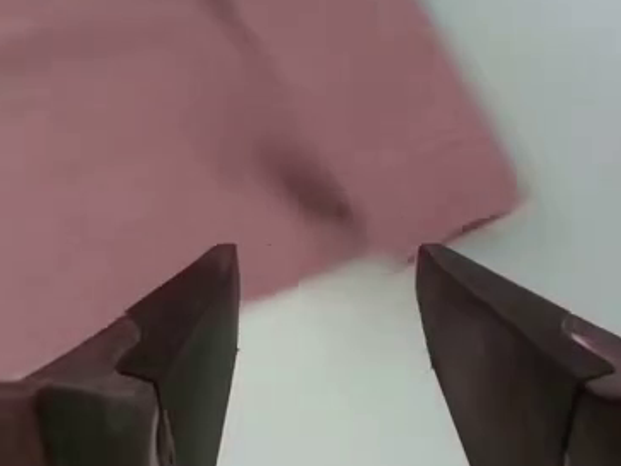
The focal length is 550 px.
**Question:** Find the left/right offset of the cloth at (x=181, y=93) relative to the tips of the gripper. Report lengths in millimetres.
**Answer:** 56 millimetres left, roughly.

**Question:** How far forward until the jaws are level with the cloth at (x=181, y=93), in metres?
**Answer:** That'd be 0.165 metres.

